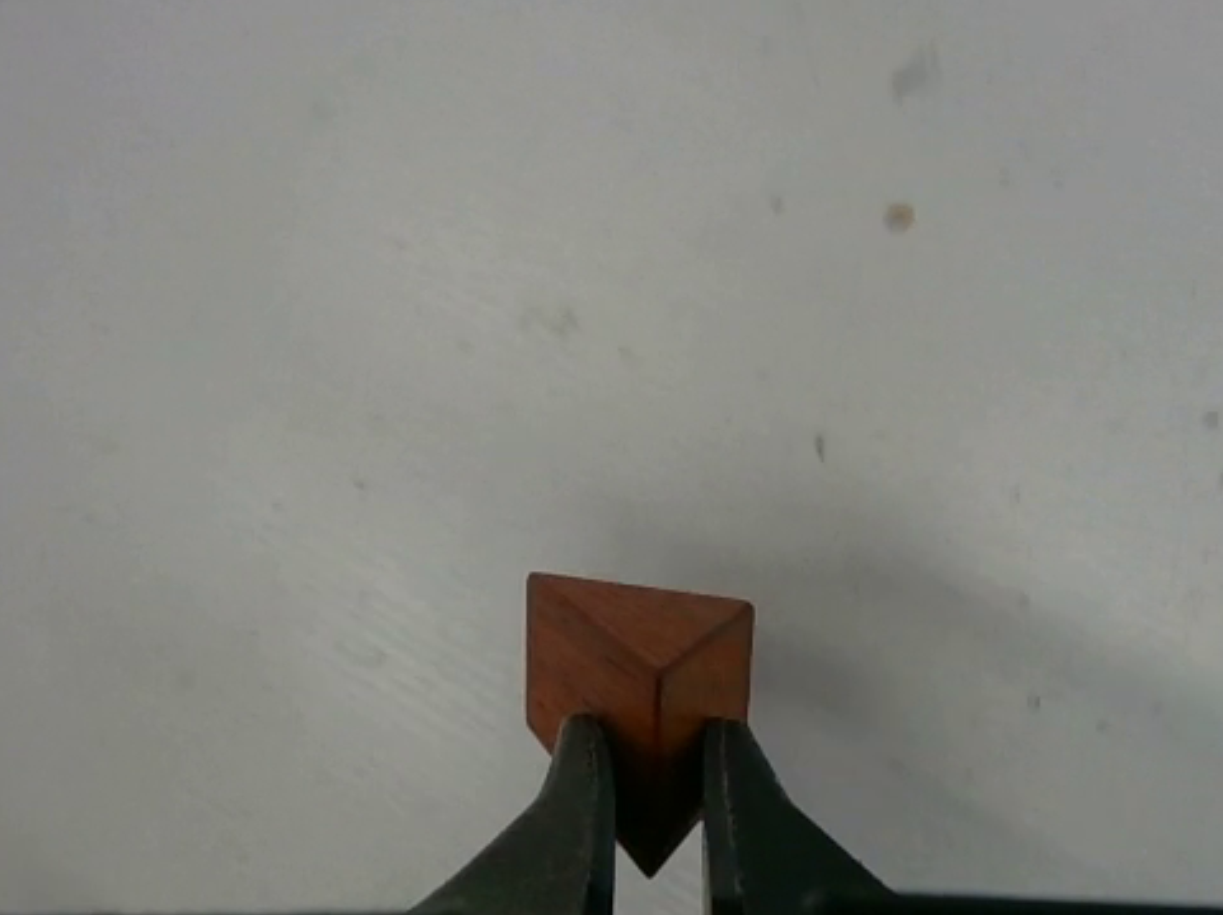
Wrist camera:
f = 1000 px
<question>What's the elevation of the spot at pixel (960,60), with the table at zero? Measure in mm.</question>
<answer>approx. 0 mm</answer>
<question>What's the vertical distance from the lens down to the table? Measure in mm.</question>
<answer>approx. 190 mm</answer>
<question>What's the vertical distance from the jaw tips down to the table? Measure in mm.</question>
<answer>approx. 46 mm</answer>
